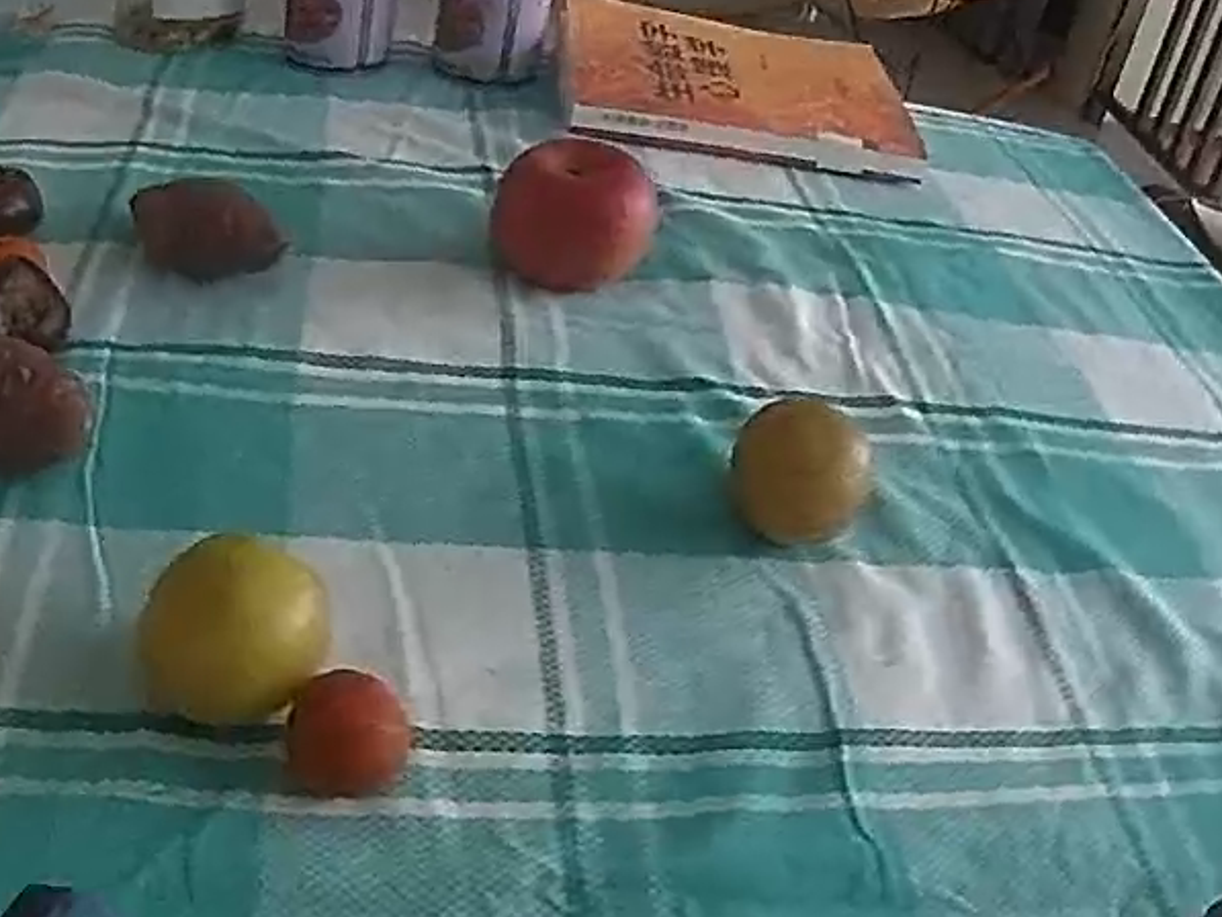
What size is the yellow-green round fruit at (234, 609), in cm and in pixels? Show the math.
Actual span ≈ 4.8 cm
Edges: (234, 535), (234, 723)
Span in the image = 723 - 535 = 188 px
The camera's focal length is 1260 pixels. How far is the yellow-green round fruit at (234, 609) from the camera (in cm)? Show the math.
Depth = focal length × actual span / span in the image = 1260 × 4.8 / 188 = 32.2 cm
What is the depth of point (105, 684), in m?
0.324
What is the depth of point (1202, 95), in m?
2.117
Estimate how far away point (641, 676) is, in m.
0.371
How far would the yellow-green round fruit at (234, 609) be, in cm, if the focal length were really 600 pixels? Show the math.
Depth = focal length × actual span / span in the image = 600 × 4.8 / 188 = 15.3 cm
